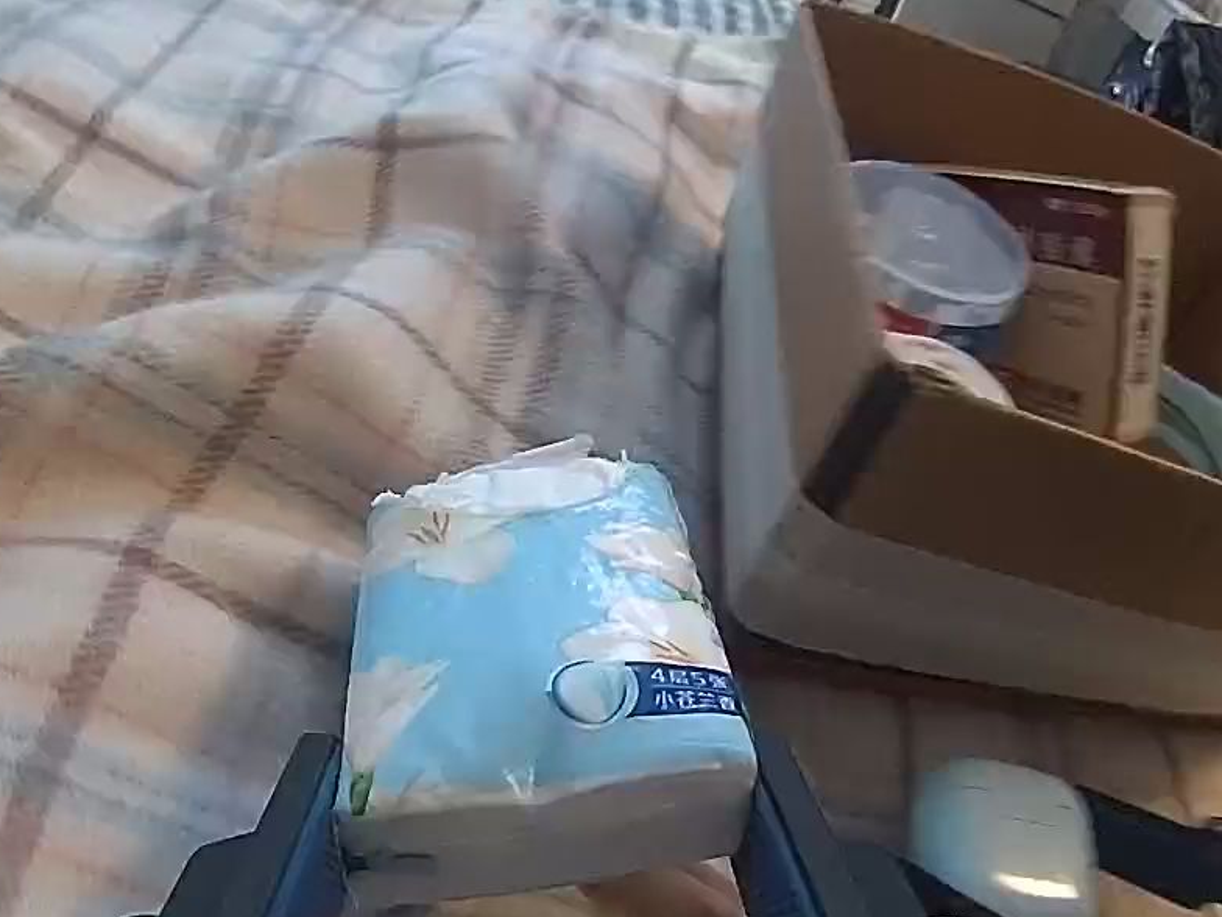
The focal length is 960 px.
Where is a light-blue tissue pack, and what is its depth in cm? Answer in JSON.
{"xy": [536, 680], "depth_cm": 11.3}
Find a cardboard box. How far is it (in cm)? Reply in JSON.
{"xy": [979, 574], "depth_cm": 19.7}
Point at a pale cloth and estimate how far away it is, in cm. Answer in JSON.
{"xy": [1208, 431], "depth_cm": 27.9}
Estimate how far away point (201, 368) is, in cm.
18.1
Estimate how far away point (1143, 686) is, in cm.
22.6
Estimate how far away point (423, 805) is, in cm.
10.3
